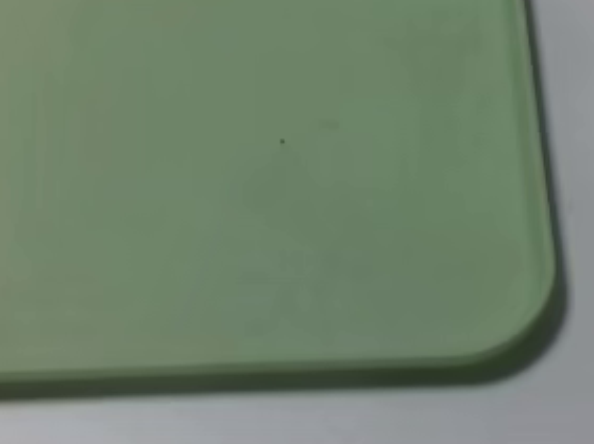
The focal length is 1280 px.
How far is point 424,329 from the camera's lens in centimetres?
38.9

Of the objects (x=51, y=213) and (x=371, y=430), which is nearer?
(x=371, y=430)

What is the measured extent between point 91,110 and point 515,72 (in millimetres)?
146

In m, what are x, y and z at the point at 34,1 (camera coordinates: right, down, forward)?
(-0.094, -0.080, 0.467)

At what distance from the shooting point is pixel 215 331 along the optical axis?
15.50 inches

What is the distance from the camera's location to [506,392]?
379mm

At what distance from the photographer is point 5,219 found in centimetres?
41.9

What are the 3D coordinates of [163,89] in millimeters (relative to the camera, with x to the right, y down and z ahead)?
(-46, -46, 443)

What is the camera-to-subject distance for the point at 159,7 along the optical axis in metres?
0.46

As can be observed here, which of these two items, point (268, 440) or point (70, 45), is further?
point (70, 45)

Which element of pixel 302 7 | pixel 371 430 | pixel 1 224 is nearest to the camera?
pixel 371 430

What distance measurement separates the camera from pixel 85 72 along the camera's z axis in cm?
44.8

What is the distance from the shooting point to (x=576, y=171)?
1.369ft

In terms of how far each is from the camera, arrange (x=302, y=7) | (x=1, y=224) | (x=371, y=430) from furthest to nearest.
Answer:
(x=302, y=7) > (x=1, y=224) > (x=371, y=430)

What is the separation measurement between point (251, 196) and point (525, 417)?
0.11 meters

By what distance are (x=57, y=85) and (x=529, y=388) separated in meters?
0.19

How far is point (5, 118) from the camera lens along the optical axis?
17.33 inches

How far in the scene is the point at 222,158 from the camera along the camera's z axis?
0.43m

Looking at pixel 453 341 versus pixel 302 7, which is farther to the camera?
pixel 302 7

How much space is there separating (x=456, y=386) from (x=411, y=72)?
11.7 centimetres

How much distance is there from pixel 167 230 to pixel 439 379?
0.10 m

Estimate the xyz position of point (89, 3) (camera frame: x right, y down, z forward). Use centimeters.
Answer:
(-7.5, -7.9, 46.5)
